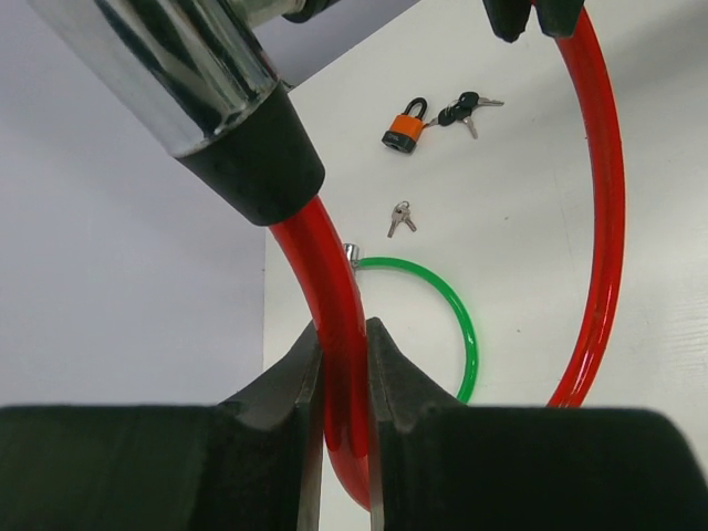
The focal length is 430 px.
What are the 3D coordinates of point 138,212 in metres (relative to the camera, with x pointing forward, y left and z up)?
(0.561, 0.286, 0.077)

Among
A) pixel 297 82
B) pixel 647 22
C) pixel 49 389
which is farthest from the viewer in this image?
pixel 297 82

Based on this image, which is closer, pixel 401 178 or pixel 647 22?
pixel 647 22

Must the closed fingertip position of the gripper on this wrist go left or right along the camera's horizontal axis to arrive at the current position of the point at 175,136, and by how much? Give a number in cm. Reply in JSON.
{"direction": "left", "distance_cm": 2.8}

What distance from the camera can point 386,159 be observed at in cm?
58.8

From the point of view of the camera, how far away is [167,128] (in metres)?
0.073

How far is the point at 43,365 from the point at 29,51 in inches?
14.44

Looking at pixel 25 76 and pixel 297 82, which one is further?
pixel 297 82

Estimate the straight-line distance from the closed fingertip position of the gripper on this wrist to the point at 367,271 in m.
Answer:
0.418

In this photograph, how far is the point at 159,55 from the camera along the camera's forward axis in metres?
0.065

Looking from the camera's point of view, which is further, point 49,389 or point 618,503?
point 49,389

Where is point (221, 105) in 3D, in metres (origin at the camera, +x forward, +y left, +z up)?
(0.071, 0.023, 0.028)

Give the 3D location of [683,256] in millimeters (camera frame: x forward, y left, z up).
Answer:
(350, -269, 13)

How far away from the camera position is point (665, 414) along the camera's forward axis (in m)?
0.337

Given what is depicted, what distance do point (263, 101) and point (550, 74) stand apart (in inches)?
18.95

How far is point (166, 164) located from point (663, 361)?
0.625 meters

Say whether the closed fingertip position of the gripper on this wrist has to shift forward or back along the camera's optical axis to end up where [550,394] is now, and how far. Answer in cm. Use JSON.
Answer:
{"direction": "forward", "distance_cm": 24.4}

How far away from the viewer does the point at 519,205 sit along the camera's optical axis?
452 mm

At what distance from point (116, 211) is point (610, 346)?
56.7 centimetres

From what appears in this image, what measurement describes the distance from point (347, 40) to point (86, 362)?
63.2 cm

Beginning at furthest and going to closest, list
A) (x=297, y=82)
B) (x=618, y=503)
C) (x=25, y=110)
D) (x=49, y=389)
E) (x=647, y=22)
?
(x=297, y=82)
(x=25, y=110)
(x=49, y=389)
(x=647, y=22)
(x=618, y=503)

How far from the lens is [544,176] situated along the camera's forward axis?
440mm

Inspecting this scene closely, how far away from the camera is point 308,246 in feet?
0.314

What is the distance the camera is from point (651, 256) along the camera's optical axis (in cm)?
36.5

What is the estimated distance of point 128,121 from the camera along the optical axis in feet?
1.900

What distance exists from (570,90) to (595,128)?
0.330 metres

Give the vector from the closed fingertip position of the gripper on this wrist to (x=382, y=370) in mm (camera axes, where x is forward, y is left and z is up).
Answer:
(-54, -9, -3)
